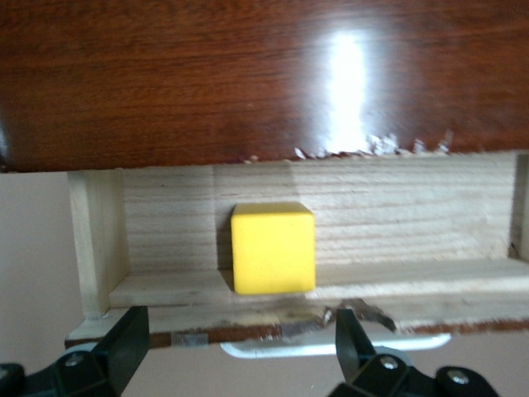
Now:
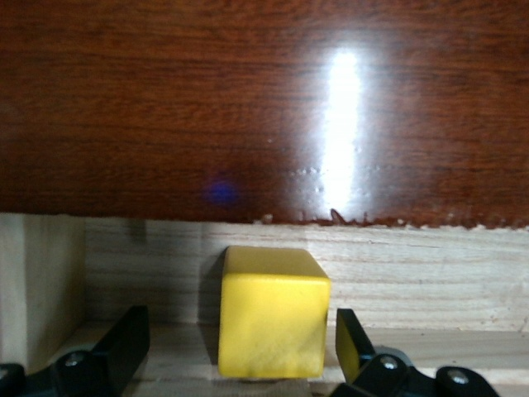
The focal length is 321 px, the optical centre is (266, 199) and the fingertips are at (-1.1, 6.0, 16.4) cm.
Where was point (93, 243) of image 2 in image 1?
[131, 210]
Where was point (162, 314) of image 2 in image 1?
[189, 263]
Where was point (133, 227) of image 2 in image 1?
[160, 195]
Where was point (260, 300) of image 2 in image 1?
[260, 233]
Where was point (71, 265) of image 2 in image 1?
[117, 225]
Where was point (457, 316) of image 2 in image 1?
[432, 248]
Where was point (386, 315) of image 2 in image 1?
[371, 252]
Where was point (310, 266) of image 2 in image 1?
[299, 208]
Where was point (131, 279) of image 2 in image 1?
[162, 237]
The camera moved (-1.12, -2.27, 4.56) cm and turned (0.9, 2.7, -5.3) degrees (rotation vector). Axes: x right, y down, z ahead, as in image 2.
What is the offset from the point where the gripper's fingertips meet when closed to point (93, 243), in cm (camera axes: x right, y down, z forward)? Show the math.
Same point in image 1: (131, 210)
Lens distortion: small
With the camera's turn undone = (131, 210) rotated by (-0.9, -2.7, 5.3) degrees = (112, 202)
Shift in y = 202 − 243 = -41 px
Pixels from centre = 202 − 199 = 3 px
Depth = (focal length × move down − pixels from centre × move ahead) ÷ shift = (321 × (-2.27) − 3 × 4.56) ÷ (-41) = (-728.67 − 13.68) ÷ (-41) = -742.35 ÷ (-41) = 18.1 cm
Right of the camera = (x − centre x) × depth ÷ focal length = (93 − 266) × 18.1 ÷ 321 = -9.8 cm
Down from the camera = (y − centre y) × depth ÷ focal length = (243 − 199) × 18.1 ÷ 321 = 2.5 cm
Offset = (right, down, depth) − fingertips = (-9.8, 2.5, 18.1) − (-1.1, 6.0, 16.4) = (-8.7, -3.5, 1.7) cm
Is that point where the fingertips would close? no
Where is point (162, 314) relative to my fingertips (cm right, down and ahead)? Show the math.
Same point in image 1: (189, 263)
Lens distortion: small
With the camera's turn undone = (189, 263) rotated by (-0.9, -2.7, 5.3) degrees = (167, 261)
Shift in y = 261 − 314 = -53 px
Pixels from centre = 261 − 199 = 62 px
Depth = (focal length × move down − pixels from centre × move ahead) ÷ shift = (321 × (-2.27) − 62 × 4.56) ÷ (-53) = (-728.67 − 282.72) ÷ (-53) = -1011.39 ÷ (-53) = 19.1 cm
Right of the camera = (x − centre x) × depth ÷ focal length = (162 − 266) × 19.1 ÷ 321 = -6.2 cm
Down from the camera = (y − centre y) × depth ÷ focal length = (314 − 199) × 19.1 ÷ 321 = 6.8 cm
Offset = (right, down, depth) − fingertips = (-6.2, 6.8, 19.1) − (-1.1, 6.0, 16.4) = (-5.1, 0.8, 2.7) cm
Is that point where the fingertips would close? no
